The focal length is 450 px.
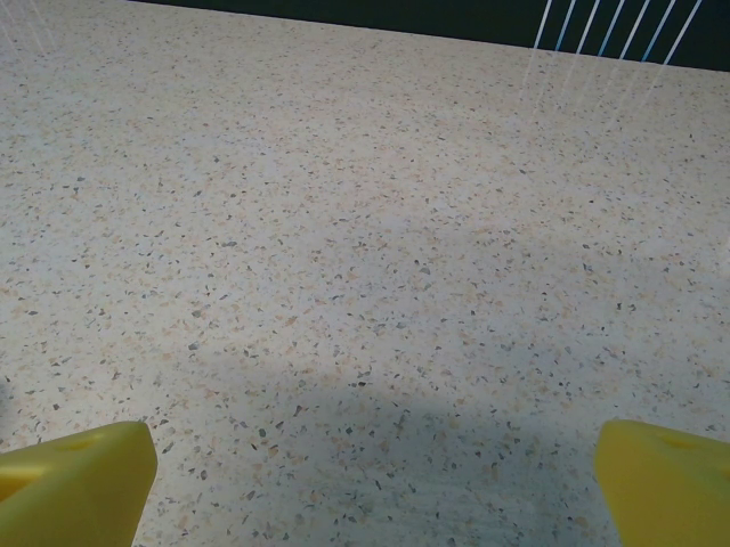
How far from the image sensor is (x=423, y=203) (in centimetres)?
25.7

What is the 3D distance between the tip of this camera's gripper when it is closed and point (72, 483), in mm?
53

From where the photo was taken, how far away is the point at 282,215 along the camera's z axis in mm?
246

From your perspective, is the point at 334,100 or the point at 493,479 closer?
the point at 493,479

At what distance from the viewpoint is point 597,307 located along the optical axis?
0.213m

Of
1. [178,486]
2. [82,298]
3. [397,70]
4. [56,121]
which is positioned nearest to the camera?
[178,486]

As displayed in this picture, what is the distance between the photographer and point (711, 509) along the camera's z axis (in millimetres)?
64

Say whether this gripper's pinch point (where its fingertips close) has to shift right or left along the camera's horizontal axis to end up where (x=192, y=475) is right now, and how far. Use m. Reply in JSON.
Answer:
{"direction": "left", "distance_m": 0.064}

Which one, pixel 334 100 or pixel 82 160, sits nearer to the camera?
pixel 82 160

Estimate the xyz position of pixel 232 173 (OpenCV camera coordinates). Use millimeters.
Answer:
(-81, -63, 268)

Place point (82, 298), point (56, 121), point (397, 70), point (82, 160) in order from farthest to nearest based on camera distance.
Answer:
point (397, 70) > point (56, 121) > point (82, 160) > point (82, 298)

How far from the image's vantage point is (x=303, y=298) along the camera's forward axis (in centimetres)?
21.1

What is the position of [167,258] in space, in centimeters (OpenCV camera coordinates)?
(-10.0, -1.0, 22.4)

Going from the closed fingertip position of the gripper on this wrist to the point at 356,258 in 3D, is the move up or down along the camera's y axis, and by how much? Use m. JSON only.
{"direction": "up", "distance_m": 0.045}

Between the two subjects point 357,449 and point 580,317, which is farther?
point 580,317

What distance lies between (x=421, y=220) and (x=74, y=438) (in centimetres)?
19.6

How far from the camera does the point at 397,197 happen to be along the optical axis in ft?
0.849

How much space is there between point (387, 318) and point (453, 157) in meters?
0.133

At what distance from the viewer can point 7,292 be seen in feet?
0.680

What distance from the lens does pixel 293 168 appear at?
0.896 ft

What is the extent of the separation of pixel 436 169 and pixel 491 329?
118mm

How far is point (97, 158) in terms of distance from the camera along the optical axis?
10.75 inches

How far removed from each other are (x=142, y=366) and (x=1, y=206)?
14.3 cm

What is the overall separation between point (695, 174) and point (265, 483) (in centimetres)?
30.9

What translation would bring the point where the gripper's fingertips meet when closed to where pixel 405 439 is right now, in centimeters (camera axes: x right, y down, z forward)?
(1.3, 2.7, 7.7)

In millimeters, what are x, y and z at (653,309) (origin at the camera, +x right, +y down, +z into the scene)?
(138, 15, 214)

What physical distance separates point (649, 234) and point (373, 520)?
211 millimetres
